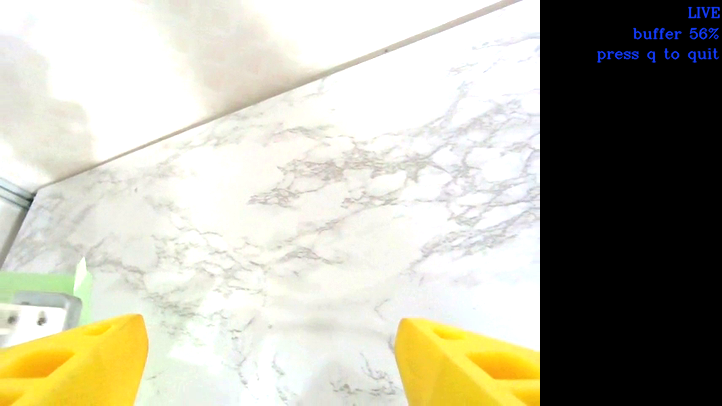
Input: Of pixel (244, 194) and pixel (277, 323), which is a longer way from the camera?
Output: Pixel (244, 194)
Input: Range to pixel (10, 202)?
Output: Roughly 0.729 metres
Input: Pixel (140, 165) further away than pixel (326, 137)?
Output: Yep
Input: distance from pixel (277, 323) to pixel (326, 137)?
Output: Roughly 0.214 metres
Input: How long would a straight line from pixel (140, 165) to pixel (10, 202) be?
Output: Roughly 0.400 metres
